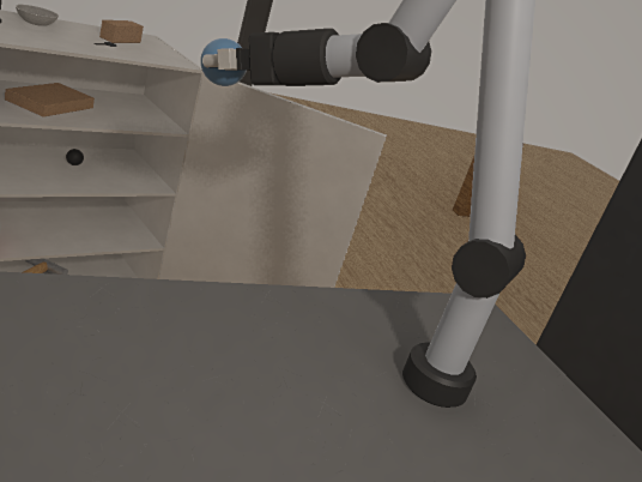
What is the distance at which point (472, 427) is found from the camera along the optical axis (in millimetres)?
680

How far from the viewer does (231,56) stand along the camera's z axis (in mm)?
712

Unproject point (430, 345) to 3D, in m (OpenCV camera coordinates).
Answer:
(0.119, 0.114, 0.704)

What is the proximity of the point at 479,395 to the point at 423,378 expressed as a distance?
93 millimetres

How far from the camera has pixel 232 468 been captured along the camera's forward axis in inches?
21.27

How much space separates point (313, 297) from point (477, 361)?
219 millimetres

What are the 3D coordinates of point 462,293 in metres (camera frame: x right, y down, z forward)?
(0.145, 0.053, 0.661)

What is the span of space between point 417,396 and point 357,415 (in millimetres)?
89

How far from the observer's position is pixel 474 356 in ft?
2.659

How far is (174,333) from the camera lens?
0.678m

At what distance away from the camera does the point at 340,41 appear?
2.252ft

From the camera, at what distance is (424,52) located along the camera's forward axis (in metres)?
0.675

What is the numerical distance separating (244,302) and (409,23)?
1.191 ft

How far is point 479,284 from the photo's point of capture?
0.638 metres

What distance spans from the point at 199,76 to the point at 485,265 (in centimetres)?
103.0

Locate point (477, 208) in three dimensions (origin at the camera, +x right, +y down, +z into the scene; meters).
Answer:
(0.154, -0.032, 0.633)

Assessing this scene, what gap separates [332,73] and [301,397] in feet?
1.125

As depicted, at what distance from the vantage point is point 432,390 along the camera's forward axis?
68.6 cm
